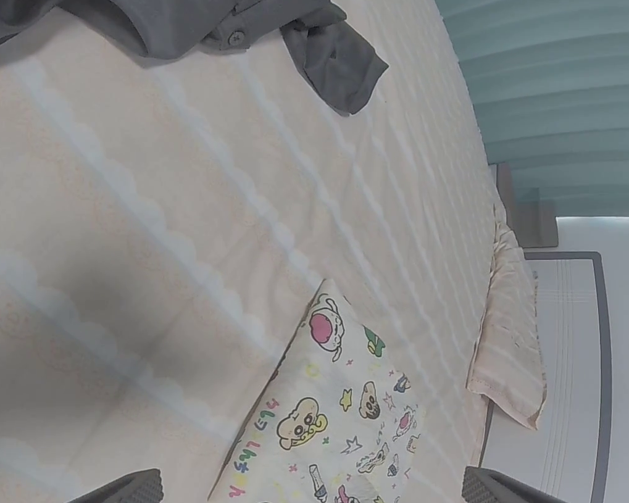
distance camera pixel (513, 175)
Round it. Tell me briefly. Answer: 157 centimeters.
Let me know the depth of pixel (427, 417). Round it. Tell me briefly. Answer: 52 centimeters from the camera.
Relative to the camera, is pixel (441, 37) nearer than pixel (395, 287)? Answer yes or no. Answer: no
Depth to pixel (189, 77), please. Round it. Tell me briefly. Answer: Looks like 22 centimeters.
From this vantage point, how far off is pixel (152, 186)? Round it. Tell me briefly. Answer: Close to 19 centimeters.
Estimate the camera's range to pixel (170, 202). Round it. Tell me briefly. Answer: Somewhere near 20 centimeters.
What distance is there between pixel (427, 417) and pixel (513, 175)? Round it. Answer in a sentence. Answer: I get 154 centimeters.
